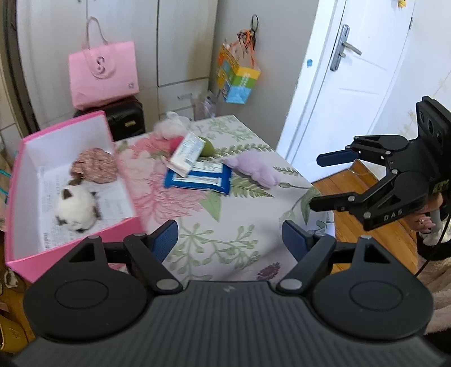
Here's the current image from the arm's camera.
The estimated depth of the purple plush toy @ 249,163 from the camera is 424 mm.
The dark suitcase @ 124,113 has a depth from the camera of 821 mm.
The distance from the camera to the round white plush toy @ 77,213 is 257 mm.
Measured end to end, the purple plush toy @ 249,163 is approximately 102 mm.
